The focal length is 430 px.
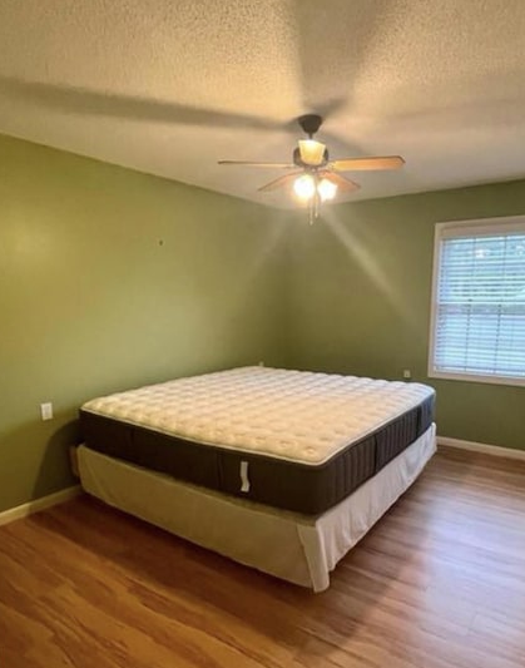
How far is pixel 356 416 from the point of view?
247 centimetres

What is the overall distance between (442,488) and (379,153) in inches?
97.2

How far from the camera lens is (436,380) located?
403cm

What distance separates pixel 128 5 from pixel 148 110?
866 millimetres

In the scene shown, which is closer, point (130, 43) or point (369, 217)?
point (130, 43)

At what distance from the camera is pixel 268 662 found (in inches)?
61.7

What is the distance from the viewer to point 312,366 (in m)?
5.03

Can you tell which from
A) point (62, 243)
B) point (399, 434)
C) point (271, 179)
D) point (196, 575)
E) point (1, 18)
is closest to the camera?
point (1, 18)

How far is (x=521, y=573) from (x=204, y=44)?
286cm

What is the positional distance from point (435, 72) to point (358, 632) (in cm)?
249

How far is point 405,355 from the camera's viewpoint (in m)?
4.24

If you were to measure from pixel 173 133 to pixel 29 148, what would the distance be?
37.7 inches

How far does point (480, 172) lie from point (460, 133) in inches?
35.7

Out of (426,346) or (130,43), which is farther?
(426,346)

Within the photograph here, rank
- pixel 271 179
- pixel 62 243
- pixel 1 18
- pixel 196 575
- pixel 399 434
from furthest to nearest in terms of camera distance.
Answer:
pixel 271 179
pixel 62 243
pixel 399 434
pixel 196 575
pixel 1 18

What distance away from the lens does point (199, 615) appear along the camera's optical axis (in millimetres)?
1852

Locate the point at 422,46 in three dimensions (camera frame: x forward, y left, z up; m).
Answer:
(1.79, -0.65, 1.13)

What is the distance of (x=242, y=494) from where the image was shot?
2117mm

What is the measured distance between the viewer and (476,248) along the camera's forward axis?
3.76 meters

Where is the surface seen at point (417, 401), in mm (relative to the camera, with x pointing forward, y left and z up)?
(2890, -1116, -492)

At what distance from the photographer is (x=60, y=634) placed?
1807 millimetres

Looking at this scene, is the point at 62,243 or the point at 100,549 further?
the point at 62,243

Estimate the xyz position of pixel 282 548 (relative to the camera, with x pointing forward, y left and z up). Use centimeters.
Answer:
(196, -10, -105)
